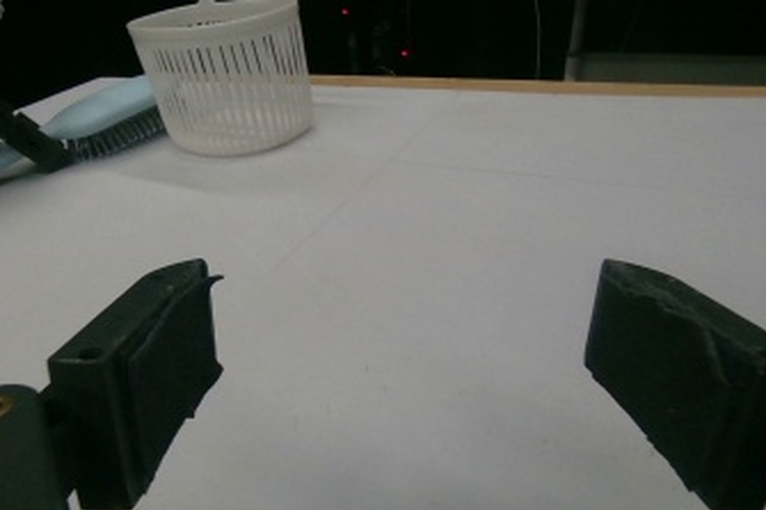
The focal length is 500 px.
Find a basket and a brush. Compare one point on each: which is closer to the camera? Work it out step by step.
Basket: pixel (218, 49), depth ≈ 32.6 cm
Brush: pixel (110, 120), depth ≈ 40.5 cm
Compare the depths: 32.6 < 40.5
Answer: basket
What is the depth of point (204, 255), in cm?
27.2
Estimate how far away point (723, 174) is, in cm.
27.6
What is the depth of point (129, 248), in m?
0.288
